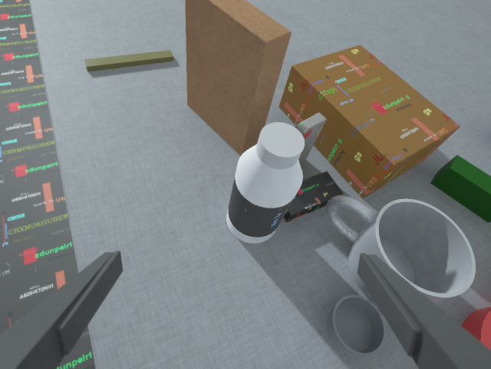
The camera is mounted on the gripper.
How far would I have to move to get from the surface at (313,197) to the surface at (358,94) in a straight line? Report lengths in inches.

5.0 inches

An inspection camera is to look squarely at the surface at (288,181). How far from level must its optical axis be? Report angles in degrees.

28 degrees

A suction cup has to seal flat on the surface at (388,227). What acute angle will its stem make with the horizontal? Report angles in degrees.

9 degrees

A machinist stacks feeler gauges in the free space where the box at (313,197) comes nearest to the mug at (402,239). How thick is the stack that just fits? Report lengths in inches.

0.5 inches

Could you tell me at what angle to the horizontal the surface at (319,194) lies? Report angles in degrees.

0 degrees

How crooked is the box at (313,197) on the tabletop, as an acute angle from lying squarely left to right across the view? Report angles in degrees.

27 degrees

